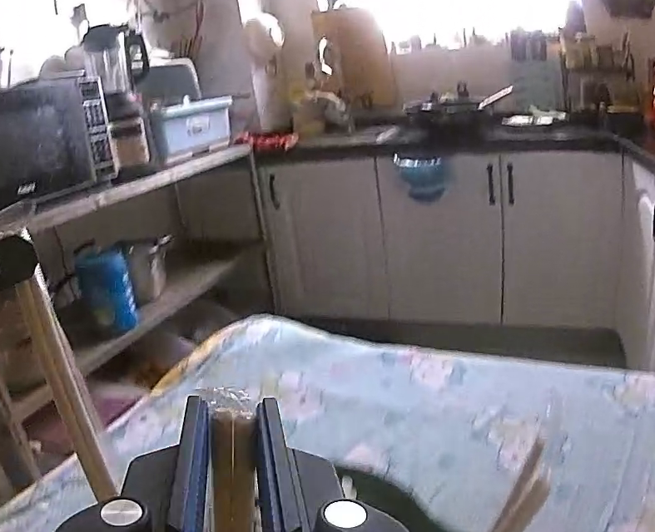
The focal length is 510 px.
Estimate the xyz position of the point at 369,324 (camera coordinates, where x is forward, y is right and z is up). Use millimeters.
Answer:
(1866, 158, -212)

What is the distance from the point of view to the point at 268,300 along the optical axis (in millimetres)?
1889

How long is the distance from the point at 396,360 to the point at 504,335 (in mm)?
1167

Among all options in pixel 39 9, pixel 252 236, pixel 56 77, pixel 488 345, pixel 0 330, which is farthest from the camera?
pixel 252 236

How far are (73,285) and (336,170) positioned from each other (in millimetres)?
921

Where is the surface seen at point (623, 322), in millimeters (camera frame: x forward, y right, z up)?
(1438, 964, -165)

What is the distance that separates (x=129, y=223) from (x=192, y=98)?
50.5 centimetres

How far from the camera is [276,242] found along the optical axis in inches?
73.71

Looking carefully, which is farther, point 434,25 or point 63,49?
point 434,25

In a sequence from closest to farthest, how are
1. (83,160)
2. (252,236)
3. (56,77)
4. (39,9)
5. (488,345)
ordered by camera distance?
(56,77) → (83,160) → (39,9) → (488,345) → (252,236)

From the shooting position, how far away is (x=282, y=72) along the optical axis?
213.3 cm

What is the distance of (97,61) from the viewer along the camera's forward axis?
1.186m

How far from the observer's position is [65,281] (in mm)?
1294

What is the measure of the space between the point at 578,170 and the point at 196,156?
1190 millimetres

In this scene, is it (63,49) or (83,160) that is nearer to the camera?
(83,160)

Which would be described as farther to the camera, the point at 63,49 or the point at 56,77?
the point at 63,49

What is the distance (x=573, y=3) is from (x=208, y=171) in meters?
1.653

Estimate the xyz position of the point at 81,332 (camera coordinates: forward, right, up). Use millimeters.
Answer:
(1167, -613, -167)

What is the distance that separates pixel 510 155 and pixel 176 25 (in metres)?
1.360

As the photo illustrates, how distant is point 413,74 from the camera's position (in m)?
2.042

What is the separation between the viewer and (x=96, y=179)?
111.0cm

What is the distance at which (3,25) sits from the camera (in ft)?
3.781

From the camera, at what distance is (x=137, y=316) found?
1224 mm
